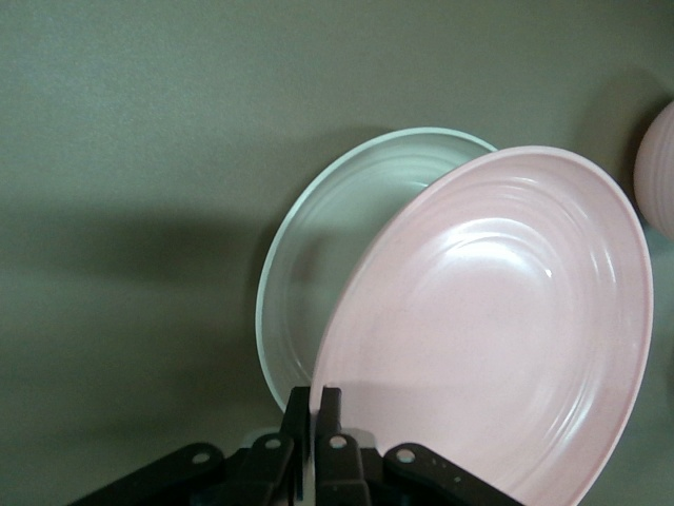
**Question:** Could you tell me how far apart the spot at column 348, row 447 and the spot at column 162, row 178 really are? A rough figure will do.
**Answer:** 15cm

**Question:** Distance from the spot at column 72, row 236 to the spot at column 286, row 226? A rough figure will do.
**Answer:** 10cm

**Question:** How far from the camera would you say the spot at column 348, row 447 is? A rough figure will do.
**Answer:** 12cm

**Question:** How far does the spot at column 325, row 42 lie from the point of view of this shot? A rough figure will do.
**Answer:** 21cm

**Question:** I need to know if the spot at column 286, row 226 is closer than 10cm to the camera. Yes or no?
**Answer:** no

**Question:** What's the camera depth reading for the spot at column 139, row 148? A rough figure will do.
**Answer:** 19cm

